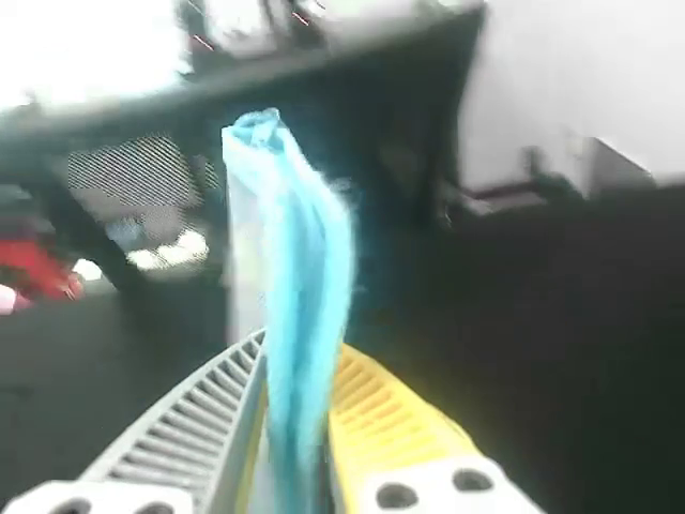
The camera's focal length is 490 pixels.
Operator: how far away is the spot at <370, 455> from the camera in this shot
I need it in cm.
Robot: That's 9.0 centimetres.
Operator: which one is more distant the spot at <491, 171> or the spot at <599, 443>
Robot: My answer is the spot at <491, 171>.
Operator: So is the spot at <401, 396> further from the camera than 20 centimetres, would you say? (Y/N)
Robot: N
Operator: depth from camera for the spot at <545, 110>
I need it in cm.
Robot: It's roughly 129.3 centimetres from the lens.
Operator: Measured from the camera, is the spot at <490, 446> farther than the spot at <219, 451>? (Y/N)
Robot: Y
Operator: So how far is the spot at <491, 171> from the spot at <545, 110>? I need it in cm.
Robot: Looks like 26.1 centimetres.
